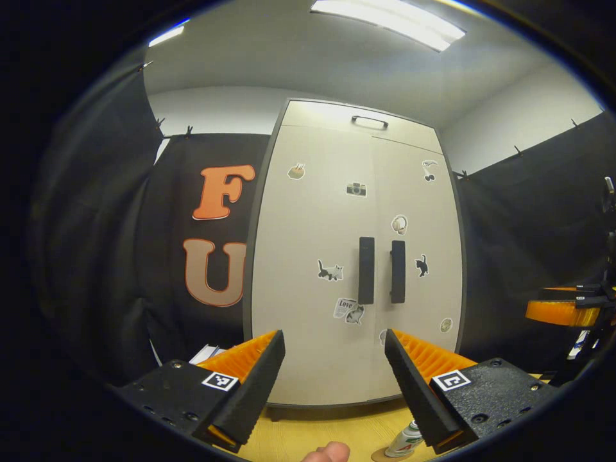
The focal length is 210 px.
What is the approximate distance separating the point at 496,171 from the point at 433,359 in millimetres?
1300

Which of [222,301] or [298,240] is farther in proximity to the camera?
[222,301]

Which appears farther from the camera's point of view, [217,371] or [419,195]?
[419,195]

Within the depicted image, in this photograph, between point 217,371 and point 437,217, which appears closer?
point 217,371

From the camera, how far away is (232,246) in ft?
2.791

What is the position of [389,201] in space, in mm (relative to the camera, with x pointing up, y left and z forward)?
(80, -187, 446)

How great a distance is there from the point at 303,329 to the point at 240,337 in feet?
1.926

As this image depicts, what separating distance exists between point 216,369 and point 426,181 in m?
0.585

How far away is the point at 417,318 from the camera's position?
369 mm

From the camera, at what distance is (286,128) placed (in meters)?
0.506

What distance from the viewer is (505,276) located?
0.659m

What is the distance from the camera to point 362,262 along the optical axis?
354 mm

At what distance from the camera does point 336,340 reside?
1.168 feet

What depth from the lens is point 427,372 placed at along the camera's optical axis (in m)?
0.067

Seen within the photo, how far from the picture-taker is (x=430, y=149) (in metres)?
0.510

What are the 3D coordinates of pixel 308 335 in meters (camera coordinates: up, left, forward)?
(-0.234, 0.006, 0.357)

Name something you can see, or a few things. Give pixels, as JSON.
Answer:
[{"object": "coaster", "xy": [380, 457]}]

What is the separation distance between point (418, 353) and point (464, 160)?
175.9 cm
